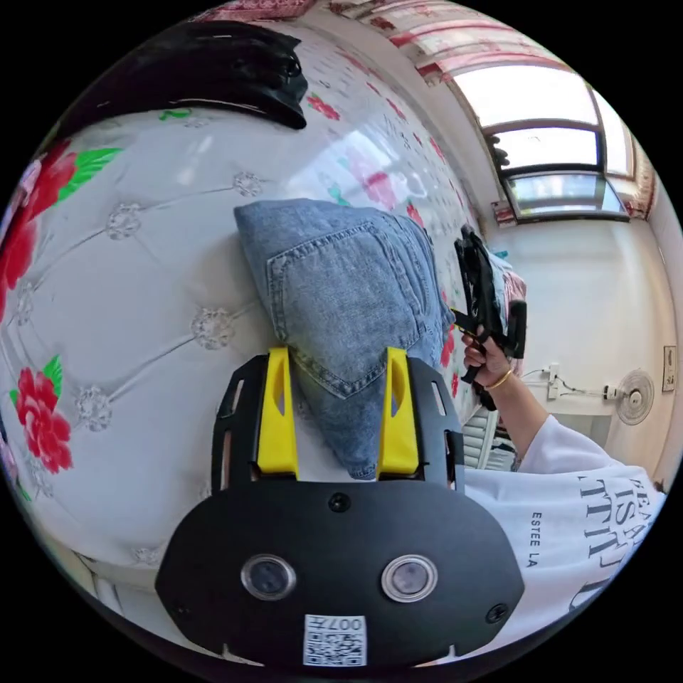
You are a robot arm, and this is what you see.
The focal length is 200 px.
From the surface at x=390, y=477 to the surface at x=286, y=474 it is 0.037 metres.
In the real scene, the surface at x=405, y=453 and the surface at x=262, y=340 are separated by 0.120 metres, point to point.
In this image, the depth of the surface at x=286, y=474 is roughly 0.060 metres.
